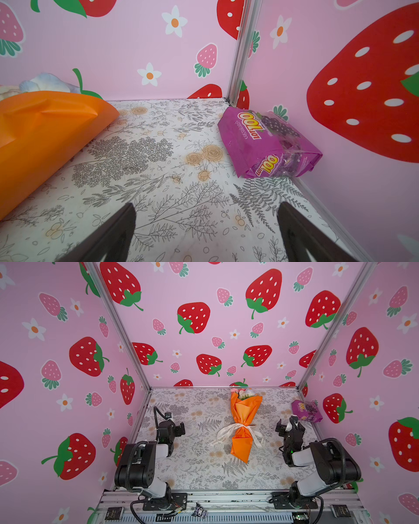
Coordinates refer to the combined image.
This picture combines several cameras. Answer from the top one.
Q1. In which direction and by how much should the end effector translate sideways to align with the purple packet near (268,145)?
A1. 9.8 cm right

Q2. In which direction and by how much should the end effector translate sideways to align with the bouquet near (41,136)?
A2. 19.2 cm left

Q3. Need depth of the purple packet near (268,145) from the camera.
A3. 23.1 cm

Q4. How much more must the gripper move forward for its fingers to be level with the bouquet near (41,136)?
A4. 8.9 cm

